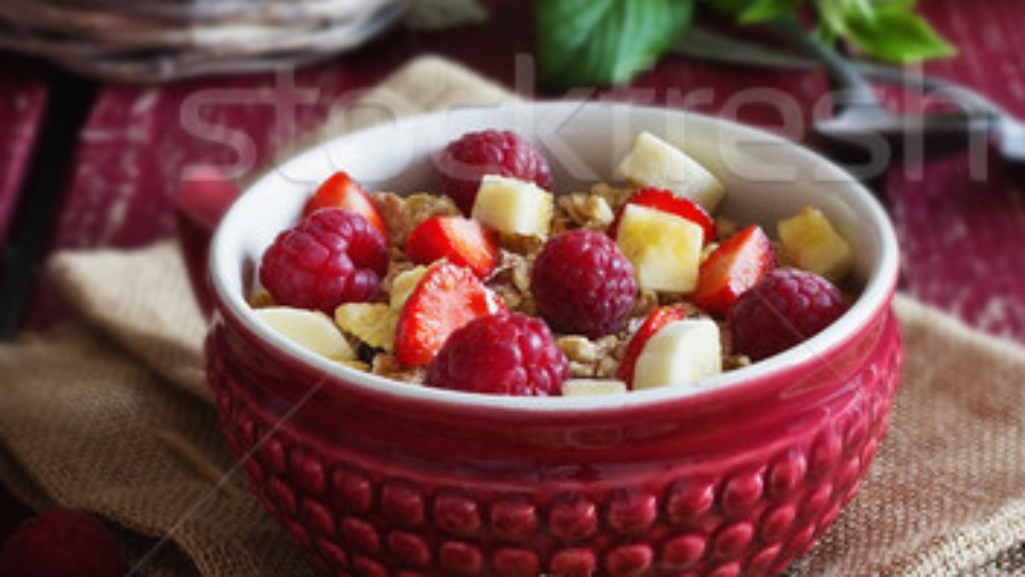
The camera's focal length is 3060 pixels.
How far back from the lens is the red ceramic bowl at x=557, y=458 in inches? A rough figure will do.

21

